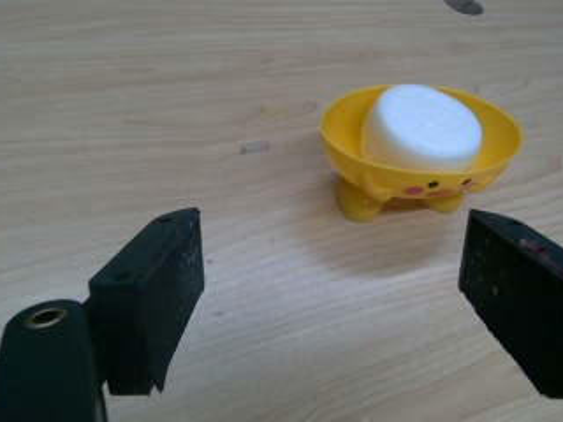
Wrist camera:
Question: Which side edge, right or left, could the white oval soap bar reach with the shorter sideways trip?
Answer: right

Question: Which side of the white oval soap bar do I nudge, left or right, so it ends up farther from the middle of the image?
Answer: left

